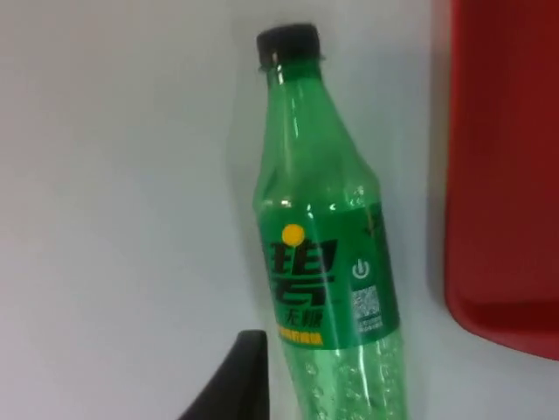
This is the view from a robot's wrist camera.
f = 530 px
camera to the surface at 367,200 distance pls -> approx. 236 mm
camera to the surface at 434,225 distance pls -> approx. 301 mm
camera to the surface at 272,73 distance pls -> approx. 250 mm
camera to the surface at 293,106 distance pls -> approx. 246 mm
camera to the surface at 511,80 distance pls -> approx. 301 mm
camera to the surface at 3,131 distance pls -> approx. 255 mm
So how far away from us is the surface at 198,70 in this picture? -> approx. 270 mm
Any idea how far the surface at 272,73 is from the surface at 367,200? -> approx. 74 mm
